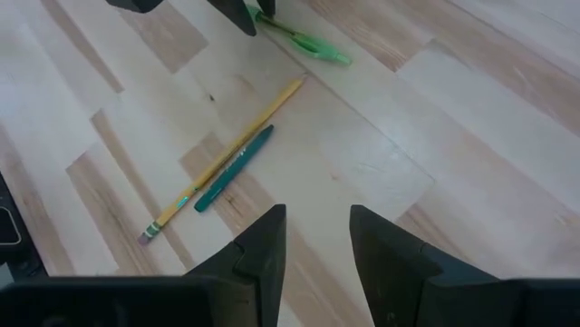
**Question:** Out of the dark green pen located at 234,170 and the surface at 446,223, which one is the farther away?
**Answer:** the dark green pen located at 234,170

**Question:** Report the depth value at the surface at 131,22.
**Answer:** 30.5 cm

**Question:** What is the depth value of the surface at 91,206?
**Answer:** 25.4 cm

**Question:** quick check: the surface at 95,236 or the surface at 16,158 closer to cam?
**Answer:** the surface at 95,236

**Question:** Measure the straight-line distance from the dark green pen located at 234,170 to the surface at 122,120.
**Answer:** 12.6 cm

